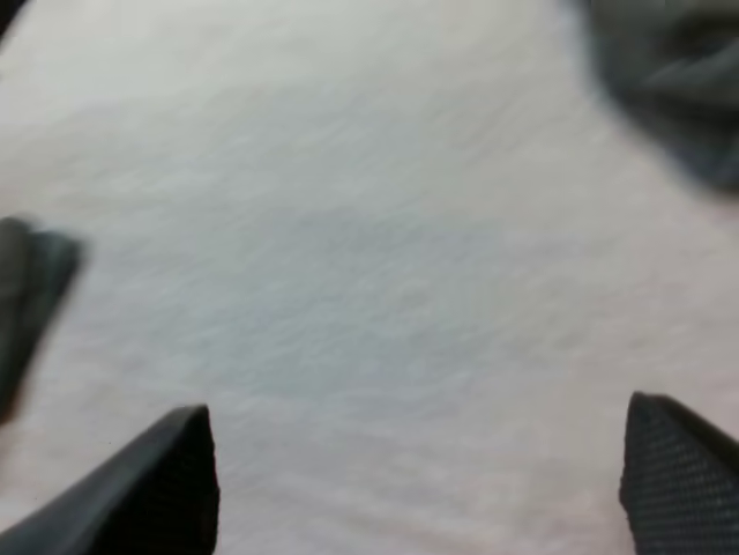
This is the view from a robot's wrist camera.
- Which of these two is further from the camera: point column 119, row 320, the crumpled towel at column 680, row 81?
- Looks like point column 119, row 320.
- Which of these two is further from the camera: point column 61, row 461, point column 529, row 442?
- Looks like point column 61, row 461.
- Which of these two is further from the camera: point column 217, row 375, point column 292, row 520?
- Looks like point column 217, row 375.
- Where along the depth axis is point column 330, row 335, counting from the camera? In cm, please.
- 43.7 cm from the camera.
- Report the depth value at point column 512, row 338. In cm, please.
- It's about 39.7 cm away.
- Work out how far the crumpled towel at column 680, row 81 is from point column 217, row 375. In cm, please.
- Around 32.1 cm, point to point.
